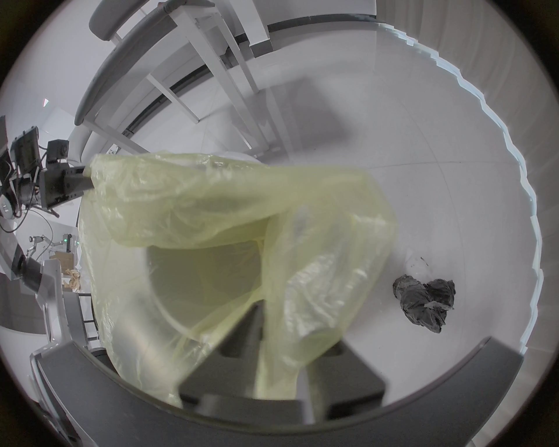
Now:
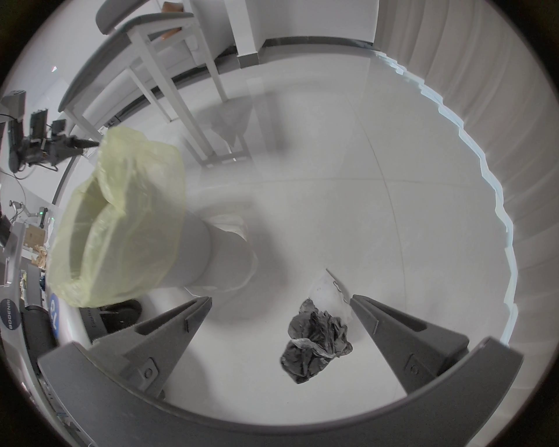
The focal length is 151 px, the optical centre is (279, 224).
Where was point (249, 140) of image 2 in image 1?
[306, 130]
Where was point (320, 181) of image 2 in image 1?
[389, 168]
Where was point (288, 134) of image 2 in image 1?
[344, 122]
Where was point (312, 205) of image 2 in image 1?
[388, 192]
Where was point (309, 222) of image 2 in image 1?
[389, 208]
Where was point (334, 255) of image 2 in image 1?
[413, 235]
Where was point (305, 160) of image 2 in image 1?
[369, 148]
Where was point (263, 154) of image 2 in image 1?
[327, 144]
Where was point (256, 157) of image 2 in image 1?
[321, 148]
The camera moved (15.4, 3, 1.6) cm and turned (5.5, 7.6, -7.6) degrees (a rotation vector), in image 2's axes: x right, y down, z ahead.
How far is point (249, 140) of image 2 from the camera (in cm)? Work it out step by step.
Match in image 1: (306, 130)
Lens distortion: too large to triangulate
Estimated depth ≈ 43.9 cm
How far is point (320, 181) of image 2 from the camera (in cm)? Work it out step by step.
Match in image 1: (389, 168)
Lens distortion: too large to triangulate
Estimated depth ≈ 35.7 cm
